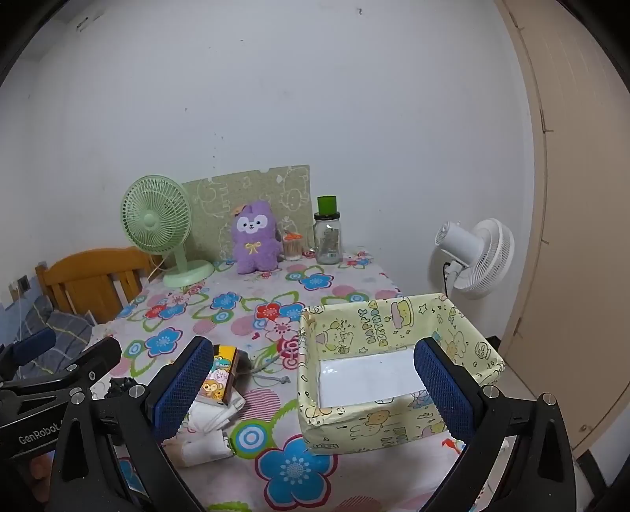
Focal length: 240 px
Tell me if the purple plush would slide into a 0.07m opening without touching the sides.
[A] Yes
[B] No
B

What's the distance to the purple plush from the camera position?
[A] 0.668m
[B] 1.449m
A

